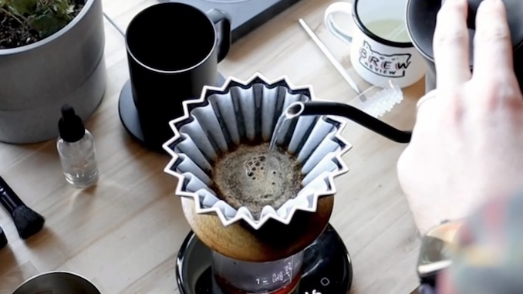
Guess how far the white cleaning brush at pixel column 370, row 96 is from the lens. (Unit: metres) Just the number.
1.206
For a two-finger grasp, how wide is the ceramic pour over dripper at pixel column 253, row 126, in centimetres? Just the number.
14.2
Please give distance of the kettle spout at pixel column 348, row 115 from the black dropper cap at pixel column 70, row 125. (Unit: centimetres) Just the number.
23.7
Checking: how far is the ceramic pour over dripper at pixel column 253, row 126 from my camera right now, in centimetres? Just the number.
106.3
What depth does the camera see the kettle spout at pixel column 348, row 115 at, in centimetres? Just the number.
100.3
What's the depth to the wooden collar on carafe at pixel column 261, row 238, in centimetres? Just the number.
99.4
